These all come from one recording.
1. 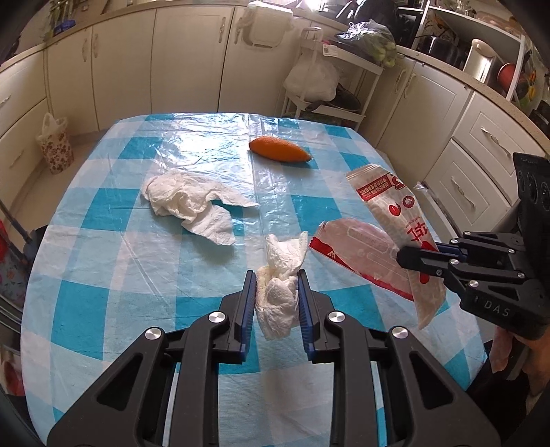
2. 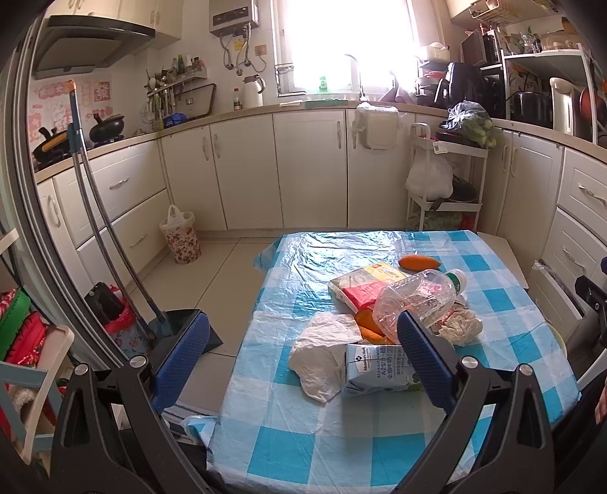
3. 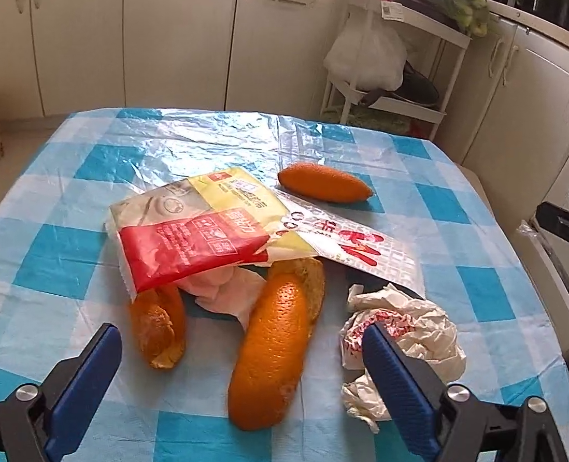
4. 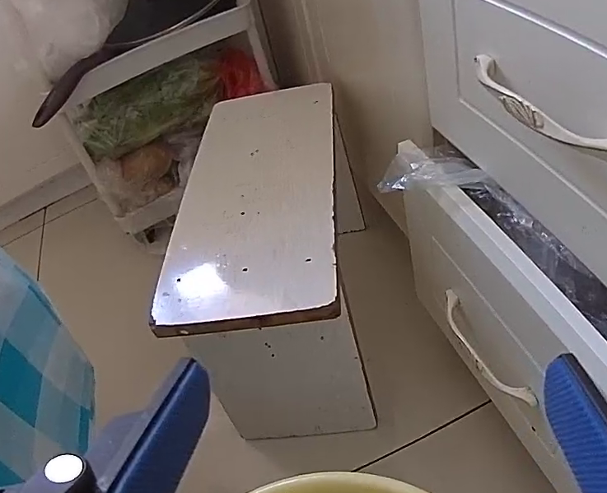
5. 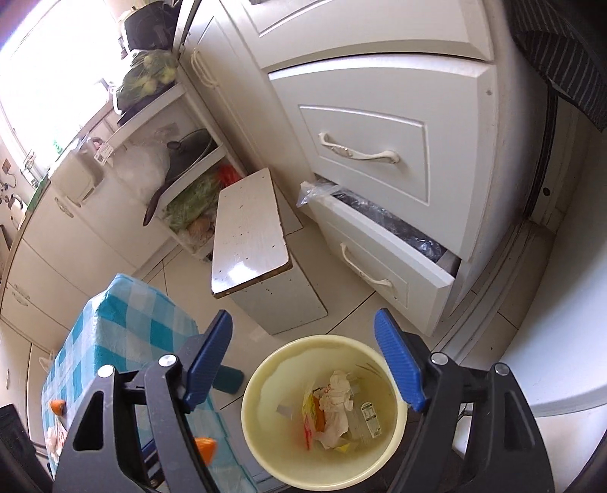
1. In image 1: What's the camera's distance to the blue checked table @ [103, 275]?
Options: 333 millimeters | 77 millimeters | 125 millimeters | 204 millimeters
125 millimeters
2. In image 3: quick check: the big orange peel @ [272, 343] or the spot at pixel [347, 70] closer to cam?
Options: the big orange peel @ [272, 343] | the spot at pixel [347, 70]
the big orange peel @ [272, 343]
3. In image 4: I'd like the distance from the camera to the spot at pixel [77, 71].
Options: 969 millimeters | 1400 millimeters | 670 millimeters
670 millimeters
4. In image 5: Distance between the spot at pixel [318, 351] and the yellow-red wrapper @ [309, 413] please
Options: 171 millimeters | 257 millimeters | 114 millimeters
171 millimeters
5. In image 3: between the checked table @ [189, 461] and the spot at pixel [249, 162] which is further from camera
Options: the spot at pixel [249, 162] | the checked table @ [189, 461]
the spot at pixel [249, 162]
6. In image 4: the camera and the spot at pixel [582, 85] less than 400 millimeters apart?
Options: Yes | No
Yes
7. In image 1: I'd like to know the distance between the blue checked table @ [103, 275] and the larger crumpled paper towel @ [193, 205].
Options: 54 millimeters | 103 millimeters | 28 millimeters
103 millimeters
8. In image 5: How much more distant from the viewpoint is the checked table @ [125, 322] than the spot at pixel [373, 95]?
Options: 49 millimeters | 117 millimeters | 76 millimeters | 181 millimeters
117 millimeters
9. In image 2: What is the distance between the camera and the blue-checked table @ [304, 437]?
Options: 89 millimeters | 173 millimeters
173 millimeters
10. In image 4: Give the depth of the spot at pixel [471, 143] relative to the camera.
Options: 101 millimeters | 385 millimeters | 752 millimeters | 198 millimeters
385 millimeters
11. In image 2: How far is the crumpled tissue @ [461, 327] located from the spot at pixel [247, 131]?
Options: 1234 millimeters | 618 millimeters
1234 millimeters
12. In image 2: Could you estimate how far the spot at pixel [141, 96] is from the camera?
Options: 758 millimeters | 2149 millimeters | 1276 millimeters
1276 millimeters
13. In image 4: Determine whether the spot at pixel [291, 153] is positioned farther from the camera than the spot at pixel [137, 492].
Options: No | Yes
Yes
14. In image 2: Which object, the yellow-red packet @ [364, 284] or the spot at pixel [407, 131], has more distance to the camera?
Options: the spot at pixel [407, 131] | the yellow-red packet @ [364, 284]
the spot at pixel [407, 131]
